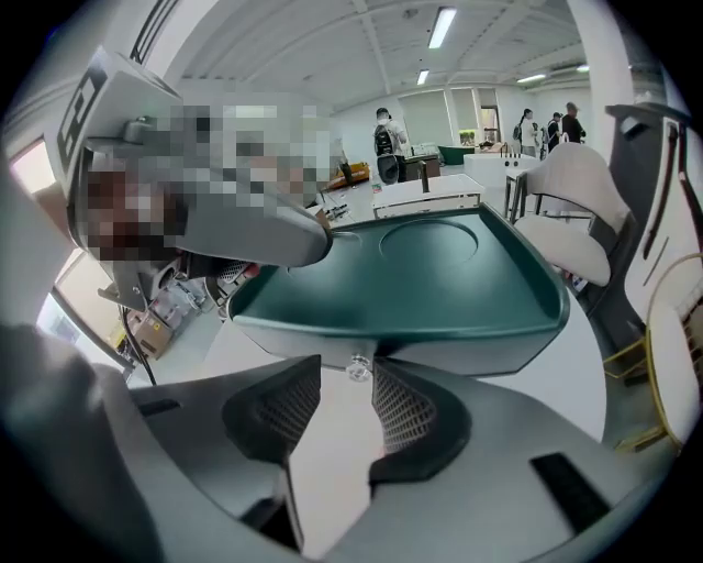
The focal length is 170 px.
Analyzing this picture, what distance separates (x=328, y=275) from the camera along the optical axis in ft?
0.436

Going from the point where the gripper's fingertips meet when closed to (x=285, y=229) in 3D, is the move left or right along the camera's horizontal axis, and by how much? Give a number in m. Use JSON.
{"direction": "left", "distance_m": 0.023}

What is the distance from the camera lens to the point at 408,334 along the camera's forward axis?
0.093 m

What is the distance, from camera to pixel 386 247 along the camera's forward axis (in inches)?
5.36

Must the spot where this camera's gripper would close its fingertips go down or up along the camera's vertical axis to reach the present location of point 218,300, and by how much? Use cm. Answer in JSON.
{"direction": "down", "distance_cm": 9.8}

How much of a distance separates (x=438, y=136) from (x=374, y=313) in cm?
680.5

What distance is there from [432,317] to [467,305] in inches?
0.83

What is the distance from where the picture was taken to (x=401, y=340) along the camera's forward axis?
9.5cm

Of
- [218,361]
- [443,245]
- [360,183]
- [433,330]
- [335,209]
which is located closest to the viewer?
[433,330]

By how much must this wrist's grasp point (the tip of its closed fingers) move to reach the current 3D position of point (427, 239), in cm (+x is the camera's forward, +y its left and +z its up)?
(2.1, -7.3, 8.5)

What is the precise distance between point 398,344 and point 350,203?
4.039 meters

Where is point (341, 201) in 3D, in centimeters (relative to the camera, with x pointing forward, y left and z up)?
(411.6, 20.3, 200.1)

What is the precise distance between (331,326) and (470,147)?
21.220ft

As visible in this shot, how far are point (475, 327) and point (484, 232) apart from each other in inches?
3.60

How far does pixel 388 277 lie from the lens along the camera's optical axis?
4.27 inches

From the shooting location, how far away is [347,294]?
109 millimetres

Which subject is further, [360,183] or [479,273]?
[360,183]

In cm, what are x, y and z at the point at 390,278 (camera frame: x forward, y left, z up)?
(10.7, -2.8, -0.1)

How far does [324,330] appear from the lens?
0.100 meters

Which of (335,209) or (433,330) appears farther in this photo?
(335,209)

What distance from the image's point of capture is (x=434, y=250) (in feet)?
0.378

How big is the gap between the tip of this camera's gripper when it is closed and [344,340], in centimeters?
1.2

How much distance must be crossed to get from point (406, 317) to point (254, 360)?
19.7cm

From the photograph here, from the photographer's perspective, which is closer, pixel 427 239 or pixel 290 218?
pixel 290 218

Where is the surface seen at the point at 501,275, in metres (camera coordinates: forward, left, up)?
(0.079, -0.093, 0.001)

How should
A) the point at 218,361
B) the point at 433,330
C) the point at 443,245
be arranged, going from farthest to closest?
the point at 218,361 > the point at 443,245 > the point at 433,330

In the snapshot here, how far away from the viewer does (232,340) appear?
217 millimetres
